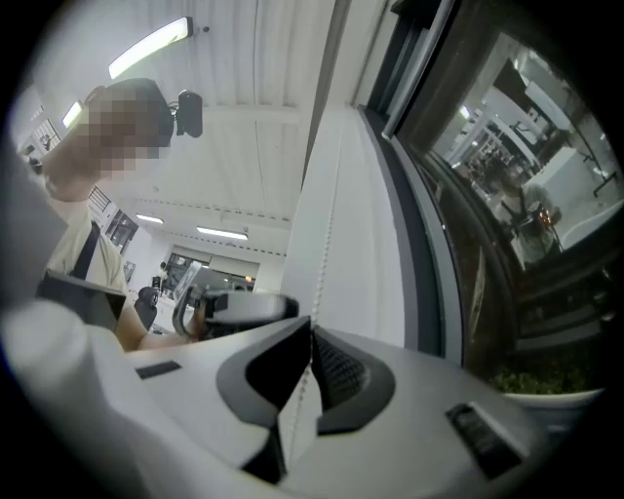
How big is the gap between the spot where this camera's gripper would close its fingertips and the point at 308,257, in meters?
0.138

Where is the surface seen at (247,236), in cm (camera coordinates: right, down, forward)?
(-127.8, -23.6, 271.9)

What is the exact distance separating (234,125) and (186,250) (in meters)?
4.308

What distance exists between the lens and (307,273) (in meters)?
0.228

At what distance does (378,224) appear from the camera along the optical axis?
0.301 metres

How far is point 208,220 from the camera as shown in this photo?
280.8 cm

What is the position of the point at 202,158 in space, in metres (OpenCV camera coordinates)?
(-1.476, -1.205, 1.511)

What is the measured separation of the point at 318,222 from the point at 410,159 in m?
0.335

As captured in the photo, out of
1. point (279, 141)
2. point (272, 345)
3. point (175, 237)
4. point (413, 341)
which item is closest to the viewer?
point (272, 345)

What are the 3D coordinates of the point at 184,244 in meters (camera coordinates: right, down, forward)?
(-3.978, -0.135, 3.731)

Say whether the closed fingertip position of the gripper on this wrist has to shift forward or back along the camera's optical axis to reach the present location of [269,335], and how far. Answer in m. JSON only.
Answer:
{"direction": "back", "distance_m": 0.029}

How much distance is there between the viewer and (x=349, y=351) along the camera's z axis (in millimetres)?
67

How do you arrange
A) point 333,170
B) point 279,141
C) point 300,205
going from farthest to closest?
point 279,141, point 333,170, point 300,205

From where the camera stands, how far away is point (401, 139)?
0.374 metres

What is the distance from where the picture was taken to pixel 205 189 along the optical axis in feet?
6.694

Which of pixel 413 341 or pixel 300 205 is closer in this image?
pixel 413 341

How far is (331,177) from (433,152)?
266 mm

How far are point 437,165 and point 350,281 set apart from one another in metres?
0.333

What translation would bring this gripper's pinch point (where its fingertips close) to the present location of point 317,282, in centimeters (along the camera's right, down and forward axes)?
(1.4, -0.1, 11.8)

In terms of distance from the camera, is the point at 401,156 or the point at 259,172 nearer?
the point at 401,156

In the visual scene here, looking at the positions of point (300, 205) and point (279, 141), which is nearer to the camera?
point (300, 205)

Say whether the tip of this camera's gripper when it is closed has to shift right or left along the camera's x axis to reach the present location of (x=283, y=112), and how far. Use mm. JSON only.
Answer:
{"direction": "left", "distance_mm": 244}

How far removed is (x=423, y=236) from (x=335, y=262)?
0.206 meters

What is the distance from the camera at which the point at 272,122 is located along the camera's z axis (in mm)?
1144

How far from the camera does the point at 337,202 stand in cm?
30.7

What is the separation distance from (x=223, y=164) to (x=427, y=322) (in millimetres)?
2324

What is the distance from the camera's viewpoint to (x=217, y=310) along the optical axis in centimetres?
12.5
